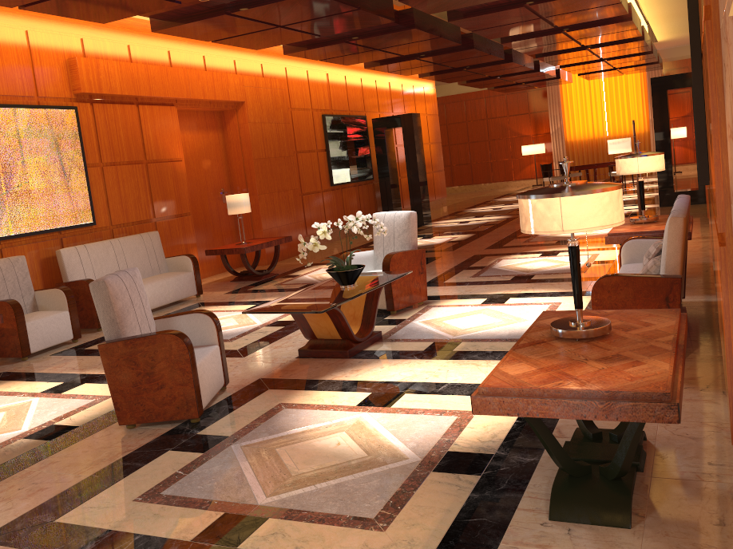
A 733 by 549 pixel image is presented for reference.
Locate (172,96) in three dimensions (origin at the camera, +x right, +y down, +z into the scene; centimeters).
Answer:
(-274, -252, 994)

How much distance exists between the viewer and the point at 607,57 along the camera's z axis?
15852 millimetres

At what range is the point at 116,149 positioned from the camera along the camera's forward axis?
362 inches

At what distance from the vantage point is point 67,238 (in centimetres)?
845

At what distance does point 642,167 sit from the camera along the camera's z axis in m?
6.60

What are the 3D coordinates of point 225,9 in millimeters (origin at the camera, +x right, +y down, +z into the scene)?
(-1539, -2899, 7636)

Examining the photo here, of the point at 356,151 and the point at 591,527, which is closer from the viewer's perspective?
the point at 591,527

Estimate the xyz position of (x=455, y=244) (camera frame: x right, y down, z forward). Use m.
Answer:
(1.48, -0.50, 11.72)

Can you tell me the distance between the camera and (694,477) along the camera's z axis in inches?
119

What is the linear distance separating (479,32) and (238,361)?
277 inches

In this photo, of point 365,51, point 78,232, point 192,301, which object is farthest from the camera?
point 365,51

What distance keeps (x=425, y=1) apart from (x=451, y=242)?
4754mm

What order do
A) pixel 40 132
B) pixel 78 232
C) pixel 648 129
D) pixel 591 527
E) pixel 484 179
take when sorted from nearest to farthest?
pixel 591 527 → pixel 40 132 → pixel 78 232 → pixel 648 129 → pixel 484 179

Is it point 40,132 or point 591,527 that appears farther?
point 40,132

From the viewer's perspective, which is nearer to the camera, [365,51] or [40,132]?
[40,132]

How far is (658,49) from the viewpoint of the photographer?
23.1 m

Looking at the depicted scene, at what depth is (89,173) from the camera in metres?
8.77

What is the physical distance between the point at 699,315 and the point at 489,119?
71.2ft

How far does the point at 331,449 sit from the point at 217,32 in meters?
6.31

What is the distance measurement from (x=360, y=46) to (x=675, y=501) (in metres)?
9.10

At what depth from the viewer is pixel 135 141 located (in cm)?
948

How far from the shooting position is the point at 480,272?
8.74m

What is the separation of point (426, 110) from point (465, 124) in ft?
24.7
